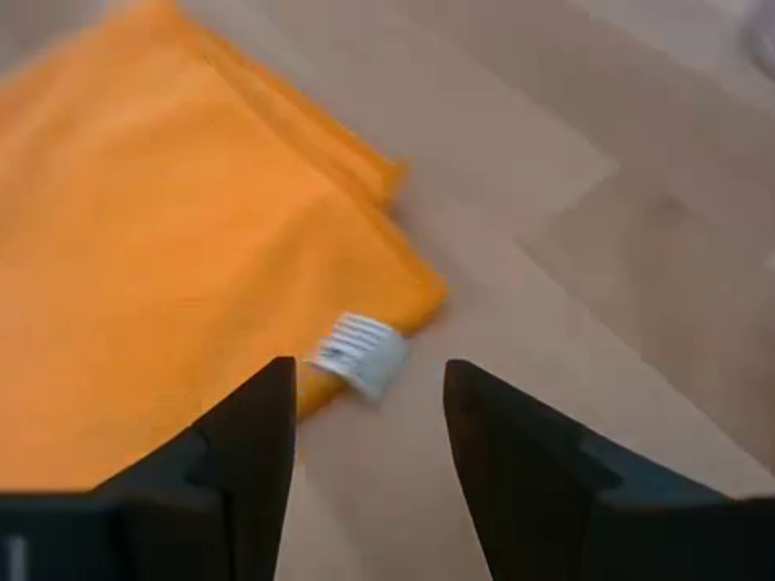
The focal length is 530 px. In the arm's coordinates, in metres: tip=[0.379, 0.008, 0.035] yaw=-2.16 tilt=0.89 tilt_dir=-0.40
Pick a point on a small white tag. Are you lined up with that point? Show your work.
Small white tag: pixel (360, 352)
Where the gripper would land if lowered vertically: (407, 438)
Offset right in the picture ≈ -0.012 m
Offset up in the picture ≈ 0.027 m
Picture right, in the arm's axes = (cos(yaw), sin(yaw)) = (cos(-2.16), sin(-2.16)) = (-0.556, -0.831)
Picture up, in the arm's axes = (-sin(yaw), cos(yaw)) = (0.831, -0.556)
Move = offset right × picture right + offset up × picture up = -0.012 × (-0.556, -0.831) + 0.027 × (0.831, -0.556) = (0.029, -0.005) m
Target = tip + move = (0.379, 0.008) + (0.029, -0.005) = (0.408, 0.003) m
Length of the move = √(0.029² + (-0.005)²) = 0.029 m
Lined up (within 0.02 m)? 0.029 ≥ 0.02, so no
